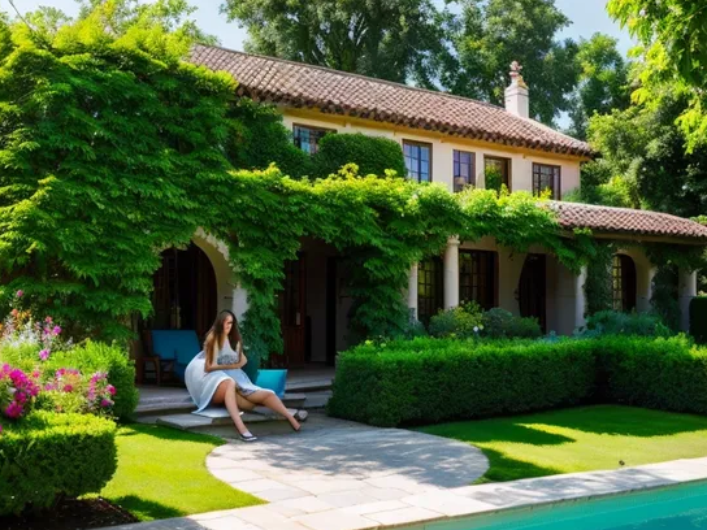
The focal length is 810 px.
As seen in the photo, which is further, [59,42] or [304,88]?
[304,88]

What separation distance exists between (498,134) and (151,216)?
10379mm

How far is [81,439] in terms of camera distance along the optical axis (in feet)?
21.3

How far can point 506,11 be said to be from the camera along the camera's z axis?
133 feet

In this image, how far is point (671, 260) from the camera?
2215cm

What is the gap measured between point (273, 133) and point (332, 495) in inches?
392

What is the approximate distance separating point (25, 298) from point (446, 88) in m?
31.4

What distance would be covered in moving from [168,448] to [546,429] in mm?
5543

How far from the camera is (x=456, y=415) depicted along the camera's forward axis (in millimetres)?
12720

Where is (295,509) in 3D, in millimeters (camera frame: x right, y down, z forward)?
(-501, 2130, 7092)

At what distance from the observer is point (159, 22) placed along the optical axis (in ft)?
51.8

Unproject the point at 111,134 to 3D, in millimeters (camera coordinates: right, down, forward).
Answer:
(-3932, -2120, 13341)

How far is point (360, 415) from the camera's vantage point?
12.1 meters

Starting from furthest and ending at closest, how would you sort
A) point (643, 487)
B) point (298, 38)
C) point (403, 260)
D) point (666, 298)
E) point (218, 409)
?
point (298, 38)
point (666, 298)
point (403, 260)
point (218, 409)
point (643, 487)

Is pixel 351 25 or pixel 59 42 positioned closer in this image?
pixel 59 42

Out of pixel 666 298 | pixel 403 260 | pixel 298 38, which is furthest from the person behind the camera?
pixel 298 38

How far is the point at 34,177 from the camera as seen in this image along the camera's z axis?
42.4 ft

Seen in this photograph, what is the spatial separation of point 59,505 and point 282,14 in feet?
112

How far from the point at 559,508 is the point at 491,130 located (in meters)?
14.5

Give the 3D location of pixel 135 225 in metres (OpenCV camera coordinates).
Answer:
(-3.53, -0.64, 13.34)

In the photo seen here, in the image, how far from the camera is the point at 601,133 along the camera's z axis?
95.4 ft

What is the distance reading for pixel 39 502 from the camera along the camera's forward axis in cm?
634

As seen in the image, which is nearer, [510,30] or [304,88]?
[304,88]
